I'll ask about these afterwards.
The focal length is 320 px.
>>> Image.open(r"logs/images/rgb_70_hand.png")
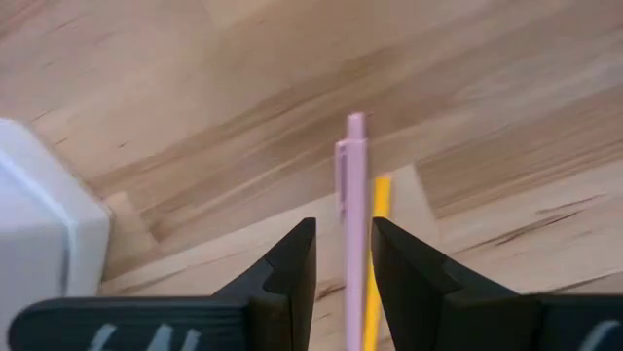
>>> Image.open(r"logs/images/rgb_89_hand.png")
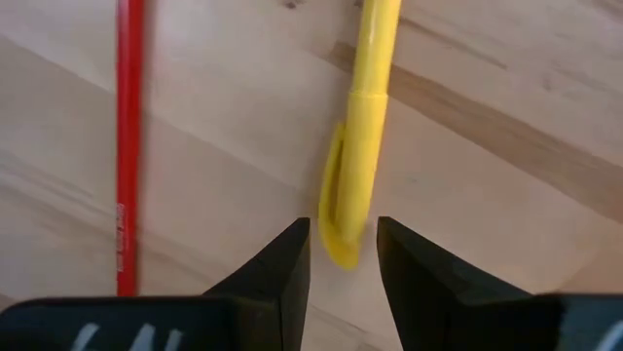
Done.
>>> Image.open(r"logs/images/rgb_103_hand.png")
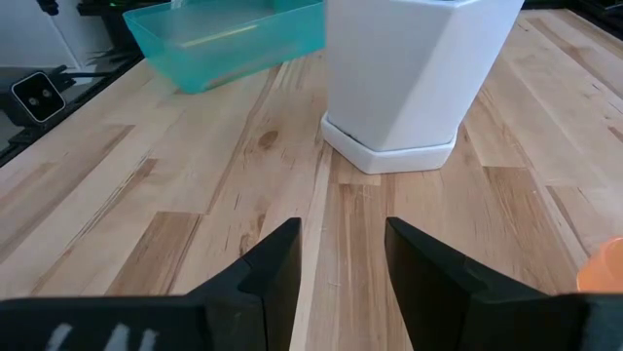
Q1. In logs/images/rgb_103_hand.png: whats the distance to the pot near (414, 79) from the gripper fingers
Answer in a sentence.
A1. The pot near (414, 79) sits 13.7 cm from the gripper's fingertips.

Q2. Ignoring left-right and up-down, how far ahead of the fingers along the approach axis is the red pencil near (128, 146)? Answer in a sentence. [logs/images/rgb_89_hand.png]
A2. Only counting the approach direction, the red pencil near (128, 146) is forward of the fingertip plane by 1.6 cm.

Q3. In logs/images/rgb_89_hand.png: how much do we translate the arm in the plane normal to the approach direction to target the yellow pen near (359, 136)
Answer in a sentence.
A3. Depth aside, aligning with the yellow pen near (359, 136) needs a move of 0.2 cm to the right and 3.3 cm up.

